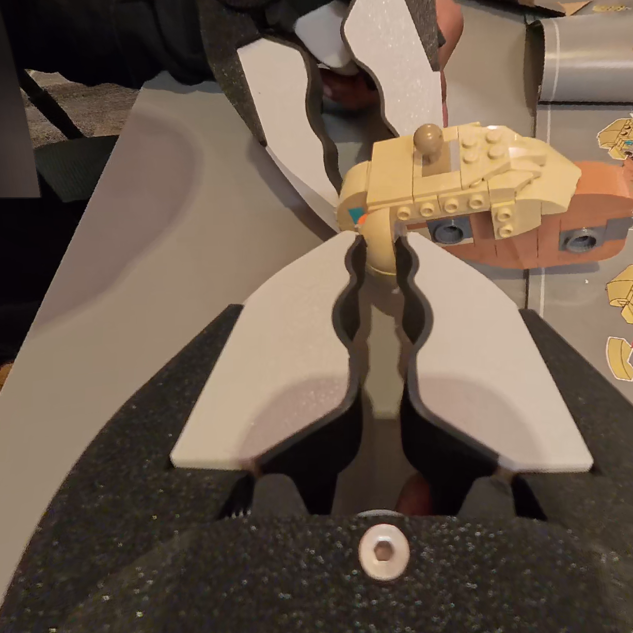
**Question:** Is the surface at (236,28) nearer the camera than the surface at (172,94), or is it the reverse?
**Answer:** The surface at (236,28) is closer.

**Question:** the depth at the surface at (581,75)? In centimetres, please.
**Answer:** It's about 18.6 centimetres away.

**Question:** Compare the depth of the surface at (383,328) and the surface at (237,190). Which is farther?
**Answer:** The surface at (237,190) is the more distant one.

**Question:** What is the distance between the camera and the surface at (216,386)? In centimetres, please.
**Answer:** Maybe 8.1 centimetres.

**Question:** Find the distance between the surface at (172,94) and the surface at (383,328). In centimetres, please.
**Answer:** Estimated: 24.6 centimetres.

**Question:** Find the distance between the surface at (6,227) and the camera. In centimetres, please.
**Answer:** 28.7 centimetres from the camera.

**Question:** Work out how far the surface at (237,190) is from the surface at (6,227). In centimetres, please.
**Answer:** About 15.0 centimetres apart.

